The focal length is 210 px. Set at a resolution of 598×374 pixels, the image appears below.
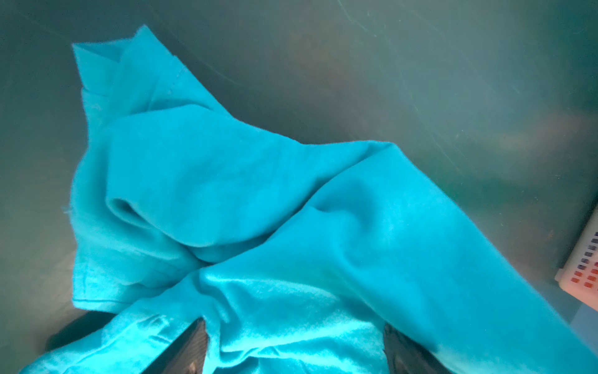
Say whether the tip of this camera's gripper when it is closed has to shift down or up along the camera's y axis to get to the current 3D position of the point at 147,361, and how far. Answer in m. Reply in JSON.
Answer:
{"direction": "down", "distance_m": 0.036}

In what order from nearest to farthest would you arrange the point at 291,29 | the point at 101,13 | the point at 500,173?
the point at 101,13, the point at 291,29, the point at 500,173

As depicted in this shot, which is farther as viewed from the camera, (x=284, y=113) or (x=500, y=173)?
(x=500, y=173)

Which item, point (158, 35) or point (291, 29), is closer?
point (158, 35)

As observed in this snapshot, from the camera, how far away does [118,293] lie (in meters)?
0.111

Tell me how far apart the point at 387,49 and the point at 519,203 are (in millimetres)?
269

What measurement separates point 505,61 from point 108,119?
31.3cm

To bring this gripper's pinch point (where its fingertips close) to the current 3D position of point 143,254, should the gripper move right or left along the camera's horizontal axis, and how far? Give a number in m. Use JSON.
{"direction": "left", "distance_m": 0.079}

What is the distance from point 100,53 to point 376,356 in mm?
187

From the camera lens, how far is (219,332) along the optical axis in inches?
4.04

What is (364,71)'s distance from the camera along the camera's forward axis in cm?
14.8

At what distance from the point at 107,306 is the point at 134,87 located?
107 mm

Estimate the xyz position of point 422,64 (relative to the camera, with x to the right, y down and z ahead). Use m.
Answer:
(0.098, -0.096, 0.164)

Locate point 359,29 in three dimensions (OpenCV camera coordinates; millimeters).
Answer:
(42, -103, 140)

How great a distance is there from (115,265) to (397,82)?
8.34 inches

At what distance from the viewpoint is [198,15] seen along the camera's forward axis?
10.8 centimetres

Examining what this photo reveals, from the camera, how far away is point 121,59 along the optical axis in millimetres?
97

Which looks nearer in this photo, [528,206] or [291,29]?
[291,29]

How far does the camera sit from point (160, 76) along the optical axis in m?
0.101

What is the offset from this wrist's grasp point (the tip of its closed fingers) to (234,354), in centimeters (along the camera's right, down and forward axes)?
(-3.2, 2.9, 1.7)

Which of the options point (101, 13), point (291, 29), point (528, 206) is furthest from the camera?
point (528, 206)

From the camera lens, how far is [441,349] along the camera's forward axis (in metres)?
0.072

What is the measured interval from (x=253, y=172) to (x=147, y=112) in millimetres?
55

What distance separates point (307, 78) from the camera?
136 millimetres

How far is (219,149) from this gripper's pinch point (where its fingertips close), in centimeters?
8.3

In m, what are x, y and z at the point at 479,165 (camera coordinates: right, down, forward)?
(0.191, -0.029, 0.219)

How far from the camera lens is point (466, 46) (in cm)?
17.6
